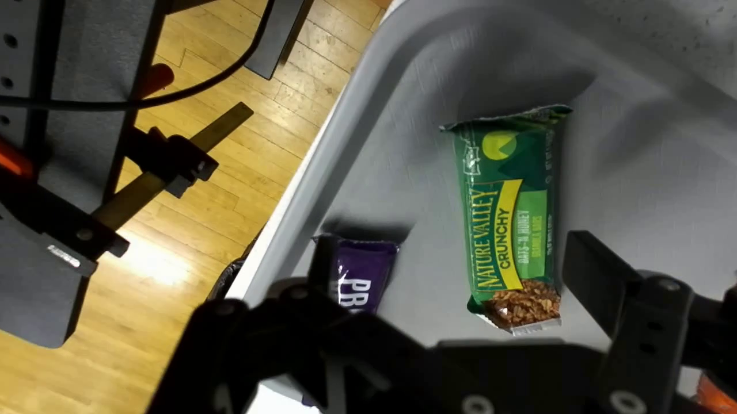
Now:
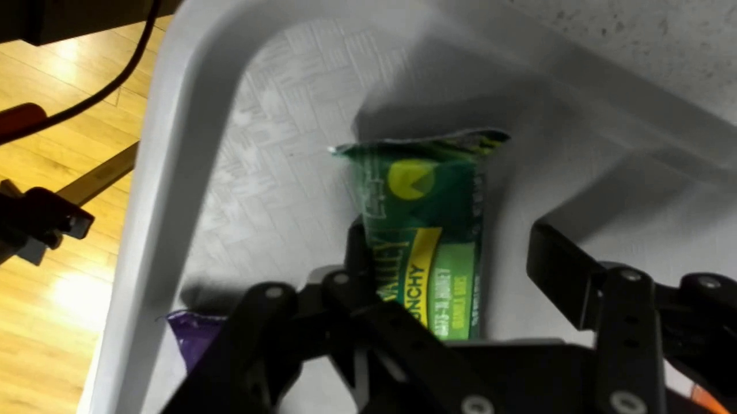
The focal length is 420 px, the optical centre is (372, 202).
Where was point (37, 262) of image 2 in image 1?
[179, 195]
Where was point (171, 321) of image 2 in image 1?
[316, 242]
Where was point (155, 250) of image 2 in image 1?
[323, 186]
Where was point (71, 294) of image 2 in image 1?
hidden
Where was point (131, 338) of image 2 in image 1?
[287, 251]
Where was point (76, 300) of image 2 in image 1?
hidden
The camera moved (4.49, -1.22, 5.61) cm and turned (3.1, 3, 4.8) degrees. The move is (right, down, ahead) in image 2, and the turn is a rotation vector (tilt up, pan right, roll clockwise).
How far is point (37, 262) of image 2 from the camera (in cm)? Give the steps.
In image 1: (179, 195)
Lens distortion: small
Without the rotation = (179, 195) rotated by (-3.1, -3, -4.8) degrees = (152, 235)
Shift in x = 152 - 37 = 115 px
Pixels from centre = 152 - 372 = -220 px
Depth = (focal length · move right - pixels from centre · move ahead) / shift = (420 · 4.49 - (-220) · 5.61) / 115 = (1885.8 - (-1234.2)) / 115 = 3120 / 115 = 27.1 cm
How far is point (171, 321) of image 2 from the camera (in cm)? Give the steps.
In image 1: (316, 242)
Lens distortion: small
Without the rotation = (316, 242) rotated by (-3.1, -3, -4.8) degrees = (298, 271)
Shift in x = 298 - 171 = 127 px
Pixels from centre = 298 - 372 = -74 px
Depth = (focal length · move right - pixels from centre · move ahead) / shift = (420 · 4.49 - (-74) · 5.61) / 127 = (1885.8 - (-415.14)) / 127 = 2300.94 / 127 = 18.1 cm
